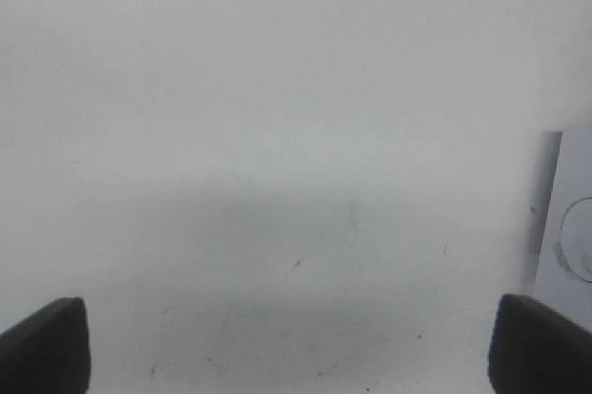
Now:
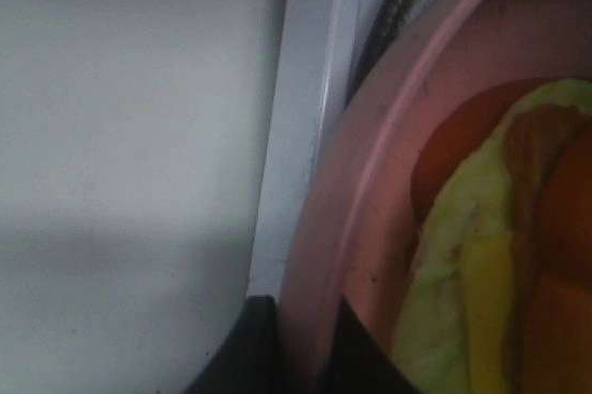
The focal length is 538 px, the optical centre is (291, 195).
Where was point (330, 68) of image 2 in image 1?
out of view
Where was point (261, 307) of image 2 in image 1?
on the gripper
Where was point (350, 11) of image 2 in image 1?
out of view
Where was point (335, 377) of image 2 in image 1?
on the gripper
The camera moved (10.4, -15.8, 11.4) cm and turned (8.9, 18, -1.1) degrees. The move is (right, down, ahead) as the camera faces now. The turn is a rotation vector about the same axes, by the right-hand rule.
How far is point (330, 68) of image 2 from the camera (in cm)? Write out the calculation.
Same point in image 1: out of view, so can't triangulate
Estimated depth ~ 13.9 cm
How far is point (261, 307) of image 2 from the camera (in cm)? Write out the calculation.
Same point in image 1: it moves with the camera, so can't triangulate
Estimated depth ~ 10.9 cm
